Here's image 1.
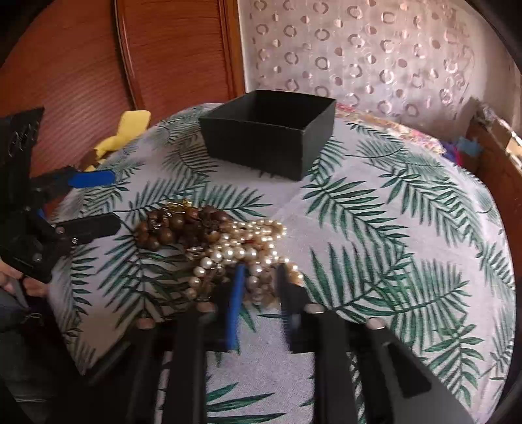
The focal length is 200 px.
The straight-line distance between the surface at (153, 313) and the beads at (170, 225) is 7.1 cm.
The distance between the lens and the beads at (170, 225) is 15.0 cm.
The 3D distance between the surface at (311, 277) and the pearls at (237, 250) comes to 5.3 cm.
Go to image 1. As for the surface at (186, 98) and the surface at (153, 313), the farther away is the surface at (186, 98).
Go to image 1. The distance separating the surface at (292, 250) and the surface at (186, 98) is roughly 113.4 cm.
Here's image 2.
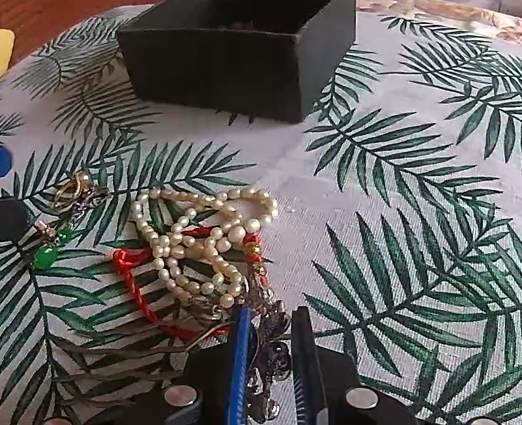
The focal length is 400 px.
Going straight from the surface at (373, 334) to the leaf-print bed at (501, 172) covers 11.9 cm.
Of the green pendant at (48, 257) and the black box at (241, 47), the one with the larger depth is the black box.
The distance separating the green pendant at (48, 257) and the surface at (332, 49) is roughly 21.0 cm.
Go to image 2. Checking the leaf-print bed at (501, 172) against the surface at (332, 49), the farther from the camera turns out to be the surface at (332, 49).
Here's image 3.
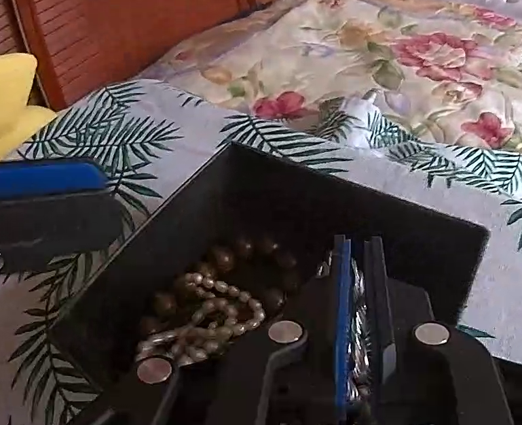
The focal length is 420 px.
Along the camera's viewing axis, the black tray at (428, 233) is 15.6 cm out.
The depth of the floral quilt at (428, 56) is 88.9 cm.
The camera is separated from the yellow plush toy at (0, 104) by 51.4 cm.
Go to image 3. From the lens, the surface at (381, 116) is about 65.0 cm away.
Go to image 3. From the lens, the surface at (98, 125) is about 34.5 cm away.
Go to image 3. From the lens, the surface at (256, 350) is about 7.9 cm away.
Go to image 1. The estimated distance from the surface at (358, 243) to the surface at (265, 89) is 234.5 cm.
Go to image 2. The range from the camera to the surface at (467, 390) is 11.8 cm.
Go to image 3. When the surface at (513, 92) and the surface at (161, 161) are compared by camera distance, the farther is the surface at (513, 92).
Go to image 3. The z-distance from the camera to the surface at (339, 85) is 82.4 cm.
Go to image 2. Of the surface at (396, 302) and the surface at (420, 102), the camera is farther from the surface at (420, 102).
